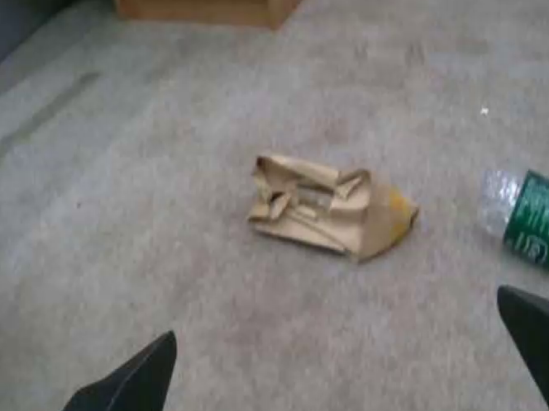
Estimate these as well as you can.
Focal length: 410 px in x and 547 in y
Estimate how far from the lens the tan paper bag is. about 0.409 m
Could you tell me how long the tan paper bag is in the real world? about 0.165 m
